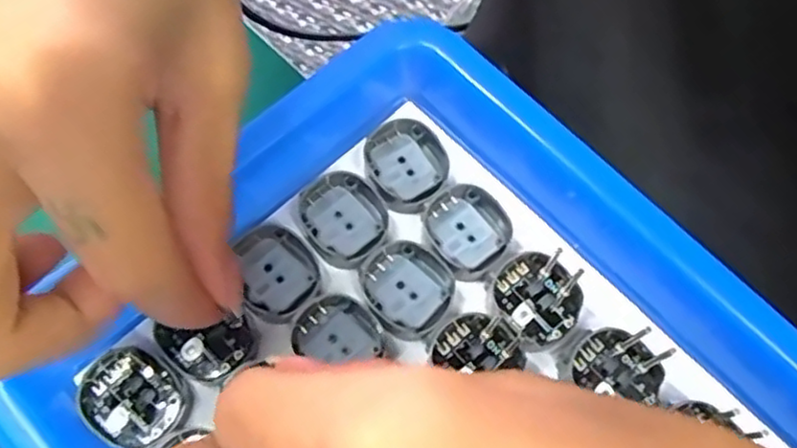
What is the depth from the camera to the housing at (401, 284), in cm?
21.2
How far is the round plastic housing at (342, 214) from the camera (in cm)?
21.6
